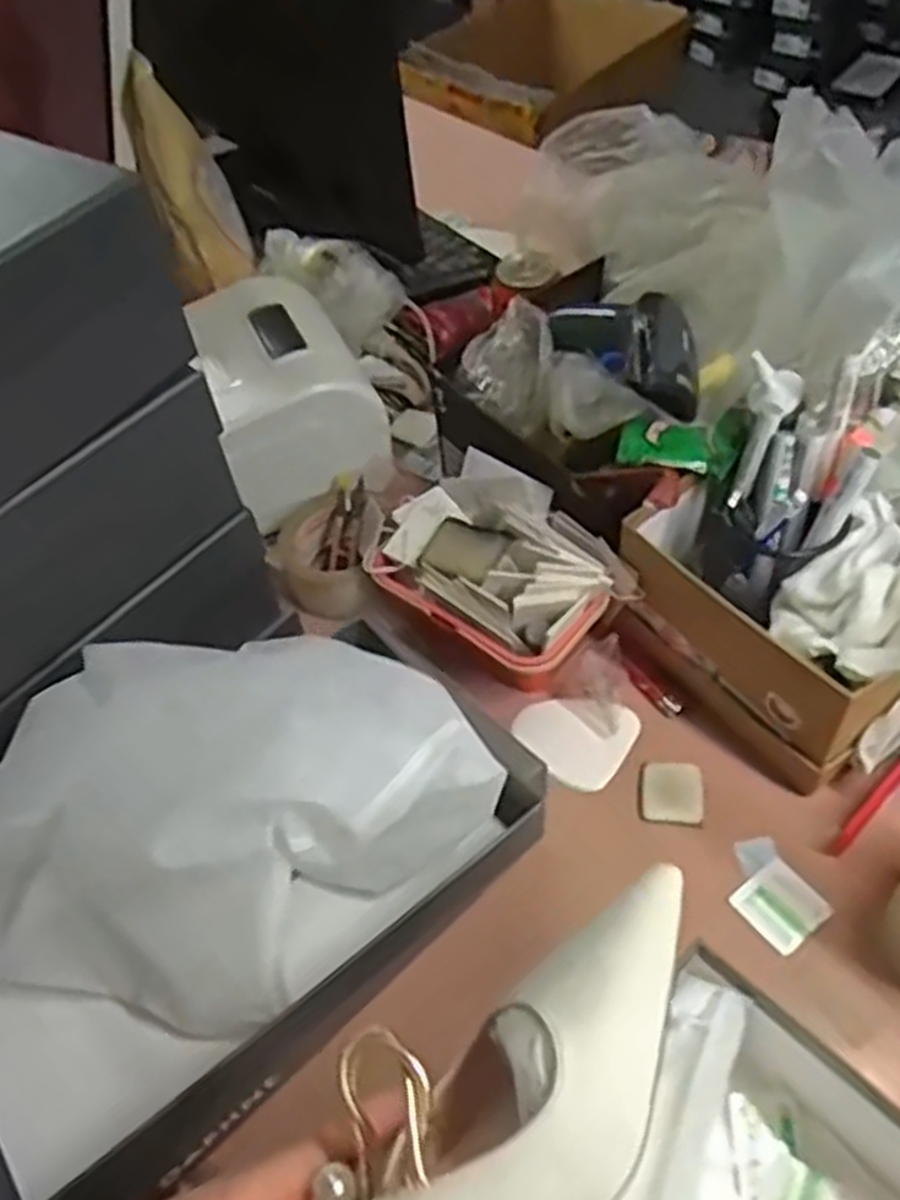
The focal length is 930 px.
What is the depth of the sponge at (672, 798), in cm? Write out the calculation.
Edges: (638, 794), (704, 794)
Physical size ≈ 4.2 cm
Apparent size = 704 - 638 = 66 px
Distance from the camera = focal length · physical size / apparent size = 930 · 4.2 / 66 = 59.2 cm
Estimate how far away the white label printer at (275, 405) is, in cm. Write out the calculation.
Edges: (209, 295), (326, 493)
Physical size ≈ 18.8 cm
Apparent size = √((326 - 209)² + (493 - 295)²) = 230 px
Distance from the camera = focal length · physical size / apparent size = 930 · 18.8 / 230 = 76.0 cm
